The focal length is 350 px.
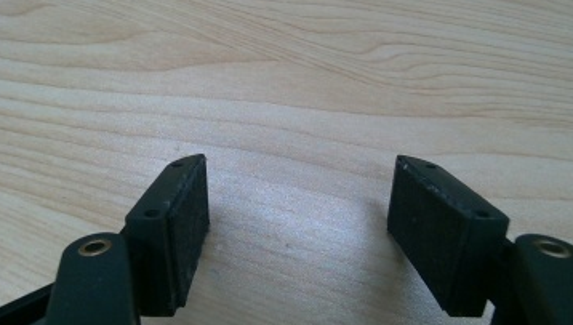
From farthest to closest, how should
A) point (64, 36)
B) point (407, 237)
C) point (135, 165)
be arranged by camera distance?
point (64, 36) → point (135, 165) → point (407, 237)

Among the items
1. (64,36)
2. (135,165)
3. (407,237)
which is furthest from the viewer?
(64,36)

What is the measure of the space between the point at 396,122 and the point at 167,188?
91 millimetres

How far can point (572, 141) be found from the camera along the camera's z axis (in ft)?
0.434

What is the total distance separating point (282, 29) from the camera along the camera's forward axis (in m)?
0.154

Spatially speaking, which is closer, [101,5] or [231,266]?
[231,266]

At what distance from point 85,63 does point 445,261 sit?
0.487ft

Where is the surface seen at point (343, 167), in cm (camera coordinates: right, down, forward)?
(2.0, 0.2, 12.3)

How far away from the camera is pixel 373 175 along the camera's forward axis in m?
0.122

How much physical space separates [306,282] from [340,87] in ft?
0.252

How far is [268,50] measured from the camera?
0.486ft

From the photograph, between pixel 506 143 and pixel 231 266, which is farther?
pixel 506 143

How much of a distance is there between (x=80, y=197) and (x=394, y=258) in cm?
10.4

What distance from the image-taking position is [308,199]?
11.6 centimetres

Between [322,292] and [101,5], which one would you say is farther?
[101,5]

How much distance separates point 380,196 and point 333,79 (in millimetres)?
52

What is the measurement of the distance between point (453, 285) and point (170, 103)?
11.1 cm

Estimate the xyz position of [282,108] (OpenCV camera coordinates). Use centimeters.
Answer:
(-0.2, -2.1, 13.4)

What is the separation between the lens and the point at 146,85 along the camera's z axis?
0.137 metres

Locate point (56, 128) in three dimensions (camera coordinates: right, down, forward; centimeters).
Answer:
(-8.5, -1.3, 12.5)

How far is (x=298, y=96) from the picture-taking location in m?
0.137

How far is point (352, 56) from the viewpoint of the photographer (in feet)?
0.486

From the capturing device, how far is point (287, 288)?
0.102 meters
